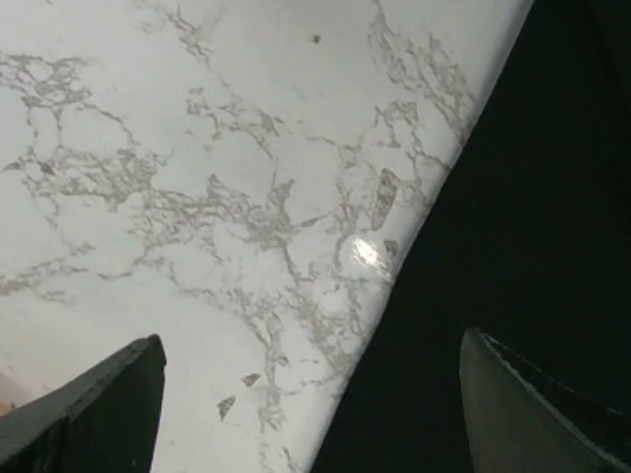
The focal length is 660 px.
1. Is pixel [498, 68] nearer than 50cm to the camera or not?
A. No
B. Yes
B
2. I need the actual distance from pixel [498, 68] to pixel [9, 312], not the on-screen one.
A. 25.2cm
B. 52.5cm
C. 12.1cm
A
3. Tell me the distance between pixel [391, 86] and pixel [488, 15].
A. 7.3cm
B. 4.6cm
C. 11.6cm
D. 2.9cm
B
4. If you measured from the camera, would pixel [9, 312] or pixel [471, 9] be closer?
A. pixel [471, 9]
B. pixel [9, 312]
A
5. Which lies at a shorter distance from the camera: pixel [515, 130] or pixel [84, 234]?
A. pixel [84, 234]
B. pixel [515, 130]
B
